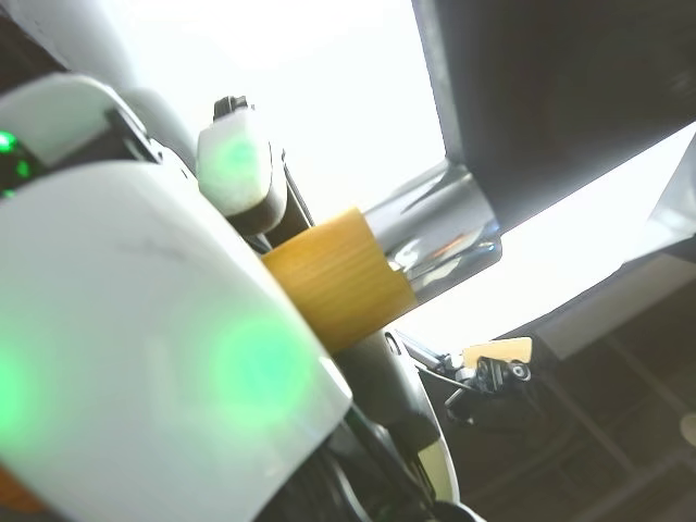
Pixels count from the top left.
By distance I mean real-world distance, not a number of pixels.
Straight-line distance, the spot at (641, 382) to the spot at (589, 252): one hundred eighty-seven centimetres.
The estimated depth of the spot at (534, 469) from the camera is one hundred ninety-nine centimetres.
Relative to the camera, the spot at (641, 382) sits at a depth of one hundred ninety-four centimetres.
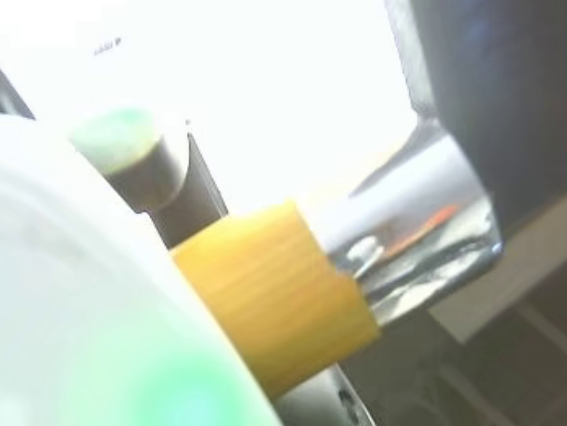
Straight-line distance, the spot at (460, 353) to the spot at (507, 343): twenty-two centimetres.
The estimated depth of the spot at (514, 384) from the camera is two hundred twelve centimetres.
Relative to the camera, the spot at (489, 386) sits at a depth of two hundred fifteen centimetres.
